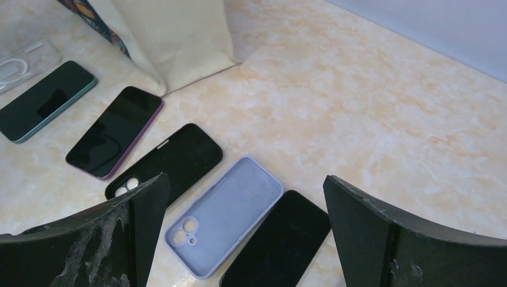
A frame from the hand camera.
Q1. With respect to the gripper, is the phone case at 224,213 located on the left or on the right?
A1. left

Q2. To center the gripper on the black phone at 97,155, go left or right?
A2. left

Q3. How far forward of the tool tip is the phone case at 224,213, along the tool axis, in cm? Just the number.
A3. 6.3

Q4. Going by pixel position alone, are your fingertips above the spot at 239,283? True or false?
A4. True

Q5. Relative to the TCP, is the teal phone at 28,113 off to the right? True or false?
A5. False

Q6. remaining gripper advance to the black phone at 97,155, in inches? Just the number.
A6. 5.4

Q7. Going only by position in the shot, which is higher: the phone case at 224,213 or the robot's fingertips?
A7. The robot's fingertips

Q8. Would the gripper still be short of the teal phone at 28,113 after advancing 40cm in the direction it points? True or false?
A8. False

